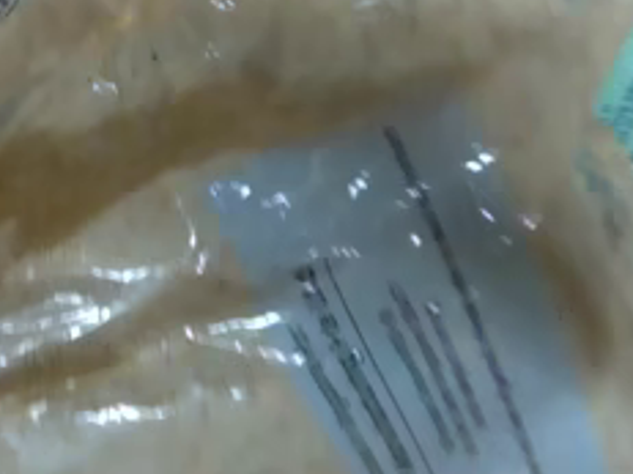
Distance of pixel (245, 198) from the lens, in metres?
0.112 m.
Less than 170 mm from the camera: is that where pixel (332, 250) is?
Yes.
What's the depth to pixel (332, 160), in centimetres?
11.2 cm.
